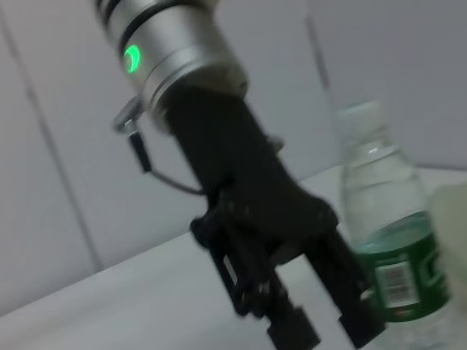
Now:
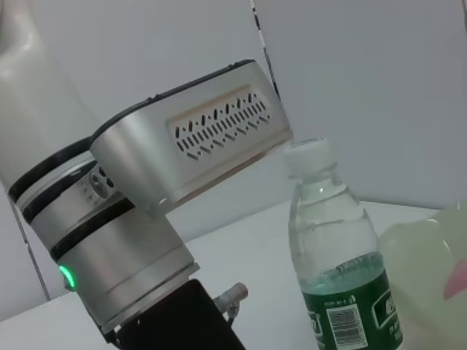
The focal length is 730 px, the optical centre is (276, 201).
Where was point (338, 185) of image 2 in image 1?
[388, 147]
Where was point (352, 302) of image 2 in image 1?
[402, 260]
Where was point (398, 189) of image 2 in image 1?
[444, 152]
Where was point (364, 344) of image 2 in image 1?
[413, 300]
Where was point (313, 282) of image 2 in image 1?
[364, 242]
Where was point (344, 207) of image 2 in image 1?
[393, 168]
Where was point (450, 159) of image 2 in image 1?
out of view
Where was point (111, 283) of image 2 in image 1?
moved
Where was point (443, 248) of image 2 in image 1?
out of view
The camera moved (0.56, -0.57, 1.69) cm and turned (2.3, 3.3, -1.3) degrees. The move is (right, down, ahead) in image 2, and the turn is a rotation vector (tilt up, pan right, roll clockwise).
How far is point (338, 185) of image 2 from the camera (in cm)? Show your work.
Match in image 1: (388, 147)
Lens distortion: small
Corrected for the turn = (388, 147) rotated by (-2.3, -3.3, 1.3) degrees = (346, 179)
Shift in x = 346 - 338 = 8 px, too small to triangulate
Depth by eye ≈ 48.3 cm
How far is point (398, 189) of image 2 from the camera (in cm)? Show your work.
Match in image 1: (444, 152)
Lens distortion: small
Corrected for the turn = (444, 152) rotated by (-2.3, -3.3, 1.3) degrees = (401, 185)
Shift in y = 185 - 189 = -4 px, too small to triangulate
Depth by eye ≈ 92.8 cm
